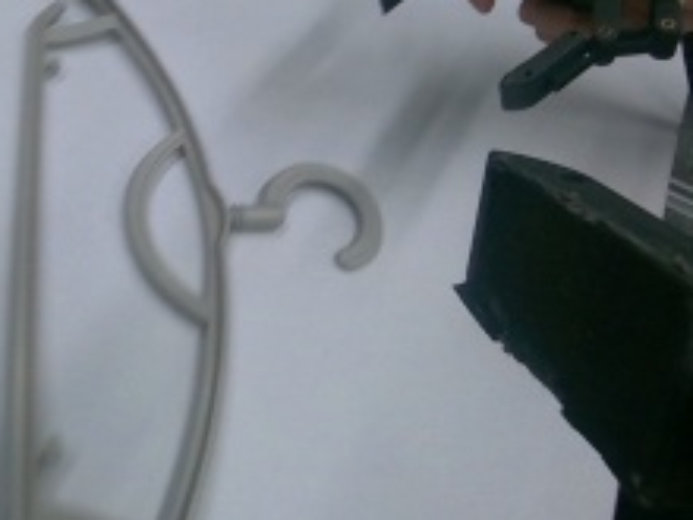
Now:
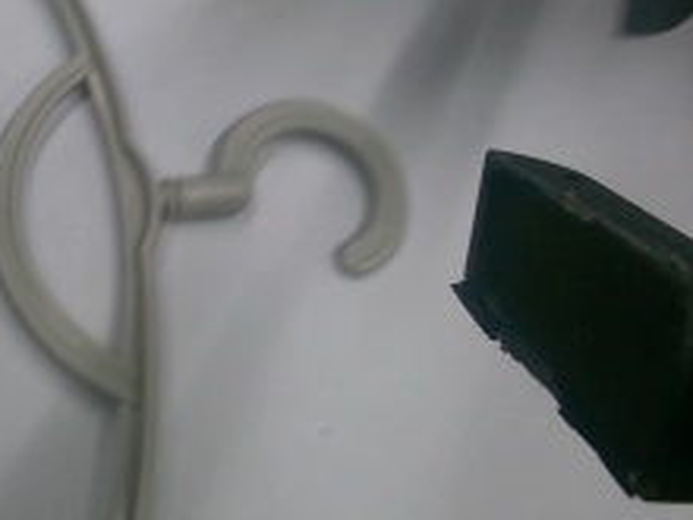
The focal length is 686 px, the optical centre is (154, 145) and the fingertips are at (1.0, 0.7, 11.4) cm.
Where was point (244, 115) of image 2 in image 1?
[280, 171]
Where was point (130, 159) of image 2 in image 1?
[211, 193]
